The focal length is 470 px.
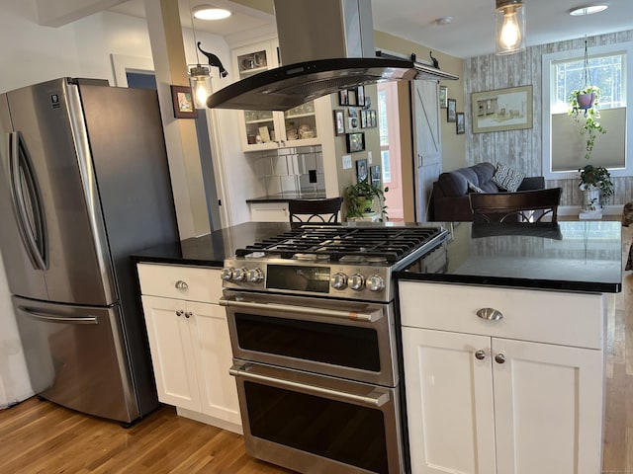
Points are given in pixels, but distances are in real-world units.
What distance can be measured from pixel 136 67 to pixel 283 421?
2.83 m

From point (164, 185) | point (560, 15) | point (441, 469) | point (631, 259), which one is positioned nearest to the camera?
point (441, 469)

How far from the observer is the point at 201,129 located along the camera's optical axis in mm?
4391

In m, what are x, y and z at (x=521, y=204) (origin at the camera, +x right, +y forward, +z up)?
(1.03, 2.34, 0.16)

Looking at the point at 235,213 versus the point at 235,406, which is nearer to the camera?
the point at 235,406

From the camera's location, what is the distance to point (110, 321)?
2377 mm

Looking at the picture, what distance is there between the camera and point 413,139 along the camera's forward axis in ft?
18.6

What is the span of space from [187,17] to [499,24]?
7.88 ft

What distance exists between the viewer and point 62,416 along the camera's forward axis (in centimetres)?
265

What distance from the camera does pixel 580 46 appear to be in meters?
6.72

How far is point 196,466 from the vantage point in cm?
211

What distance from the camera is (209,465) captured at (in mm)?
2102

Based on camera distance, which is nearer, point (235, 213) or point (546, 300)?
point (546, 300)

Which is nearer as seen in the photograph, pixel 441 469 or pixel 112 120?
pixel 441 469

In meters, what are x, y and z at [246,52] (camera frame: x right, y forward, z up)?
(-0.66, 4.43, 1.75)

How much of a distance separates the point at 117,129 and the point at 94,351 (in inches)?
45.5

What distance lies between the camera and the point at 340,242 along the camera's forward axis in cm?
196

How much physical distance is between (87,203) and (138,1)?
1688mm

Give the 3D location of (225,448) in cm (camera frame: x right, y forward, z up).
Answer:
(-43, 221, -100)

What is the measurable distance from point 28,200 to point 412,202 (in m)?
4.38

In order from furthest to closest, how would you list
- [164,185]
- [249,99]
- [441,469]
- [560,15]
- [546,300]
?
[560,15] > [164,185] > [249,99] > [441,469] > [546,300]

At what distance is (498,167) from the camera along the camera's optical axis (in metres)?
7.07

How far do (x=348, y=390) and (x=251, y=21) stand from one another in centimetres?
332
